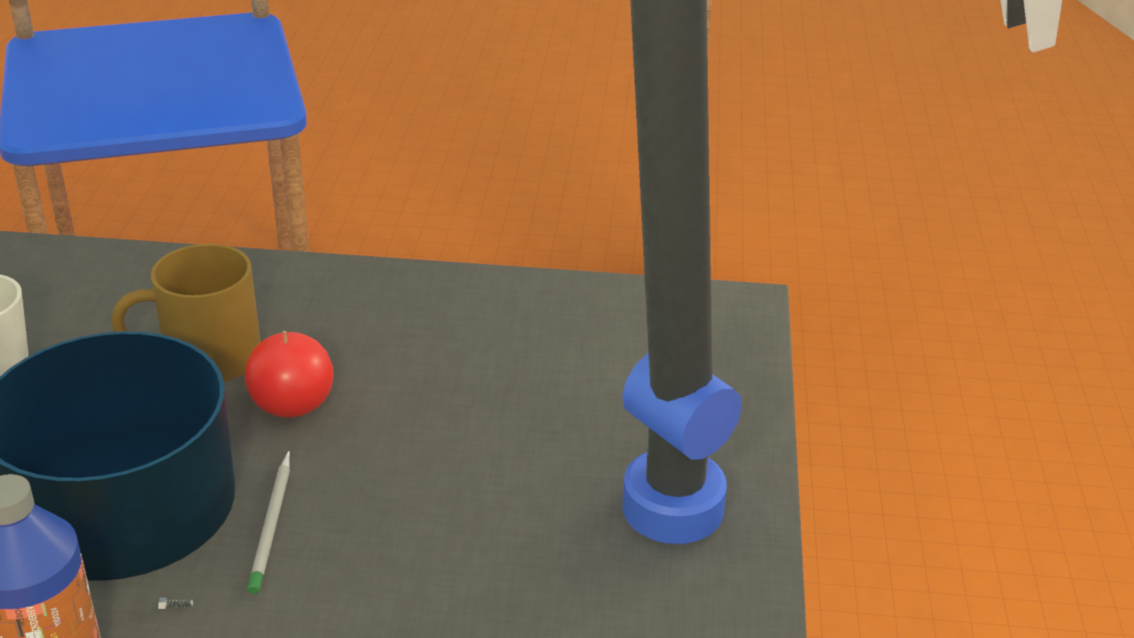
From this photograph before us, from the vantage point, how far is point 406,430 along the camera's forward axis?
1162 mm

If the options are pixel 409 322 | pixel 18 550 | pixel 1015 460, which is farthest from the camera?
pixel 1015 460

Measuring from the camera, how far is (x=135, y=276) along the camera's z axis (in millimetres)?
1335

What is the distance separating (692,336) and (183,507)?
0.374 meters

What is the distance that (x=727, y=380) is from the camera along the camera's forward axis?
4.016 feet

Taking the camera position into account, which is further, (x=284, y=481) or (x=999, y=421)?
(x=999, y=421)

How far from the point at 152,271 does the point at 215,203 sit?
1710 millimetres

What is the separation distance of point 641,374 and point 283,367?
29.4 cm

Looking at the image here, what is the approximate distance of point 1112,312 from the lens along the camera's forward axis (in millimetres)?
2603

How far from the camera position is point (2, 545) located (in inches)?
33.91

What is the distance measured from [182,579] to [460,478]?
21.8 cm

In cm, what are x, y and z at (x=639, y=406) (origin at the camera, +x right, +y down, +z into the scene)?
(5.1, 6.1, 102.2)

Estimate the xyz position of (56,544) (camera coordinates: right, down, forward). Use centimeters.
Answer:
(-30.8, 13.6, 87.9)

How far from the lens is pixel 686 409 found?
39.08 inches

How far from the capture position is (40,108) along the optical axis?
2170 millimetres

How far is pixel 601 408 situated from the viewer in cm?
119.0
